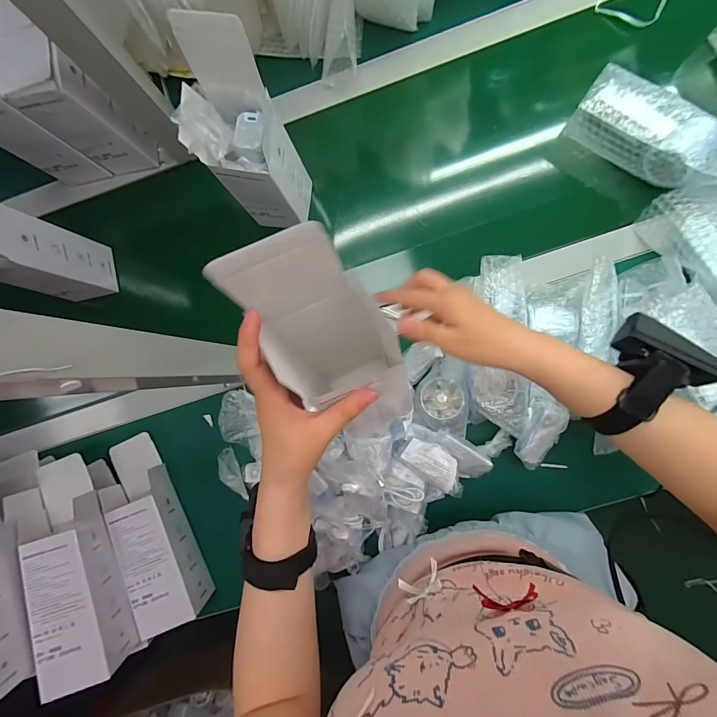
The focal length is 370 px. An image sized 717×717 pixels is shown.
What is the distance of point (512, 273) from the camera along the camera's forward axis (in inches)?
16.71

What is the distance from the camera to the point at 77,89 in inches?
16.44

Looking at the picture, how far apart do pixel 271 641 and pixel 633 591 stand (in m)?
0.375

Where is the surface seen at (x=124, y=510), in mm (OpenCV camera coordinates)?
(-301, 196, 483)

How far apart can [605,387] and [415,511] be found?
0.838ft

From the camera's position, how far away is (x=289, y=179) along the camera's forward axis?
440 mm

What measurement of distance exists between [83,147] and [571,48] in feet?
2.948

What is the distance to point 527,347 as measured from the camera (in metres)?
0.295

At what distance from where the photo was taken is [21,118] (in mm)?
427

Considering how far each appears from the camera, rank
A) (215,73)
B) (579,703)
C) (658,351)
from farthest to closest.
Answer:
(215,73) > (658,351) > (579,703)

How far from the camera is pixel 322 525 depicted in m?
0.448

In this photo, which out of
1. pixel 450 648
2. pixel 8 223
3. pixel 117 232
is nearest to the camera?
pixel 450 648

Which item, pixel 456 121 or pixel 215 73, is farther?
pixel 456 121

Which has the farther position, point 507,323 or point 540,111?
point 540,111

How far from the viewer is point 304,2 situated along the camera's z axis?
0.439m

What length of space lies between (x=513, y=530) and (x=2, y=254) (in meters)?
0.626

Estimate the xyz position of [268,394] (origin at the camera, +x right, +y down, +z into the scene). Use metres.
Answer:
(-0.061, 0.025, 0.256)

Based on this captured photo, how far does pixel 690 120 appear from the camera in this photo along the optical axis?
0.440m

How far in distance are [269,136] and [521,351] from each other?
318 millimetres

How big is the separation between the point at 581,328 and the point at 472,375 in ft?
0.460

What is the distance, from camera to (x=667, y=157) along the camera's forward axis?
447 millimetres

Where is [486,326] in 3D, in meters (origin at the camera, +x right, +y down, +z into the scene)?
(0.103, -0.026, 0.299)

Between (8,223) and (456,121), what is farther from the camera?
(456,121)
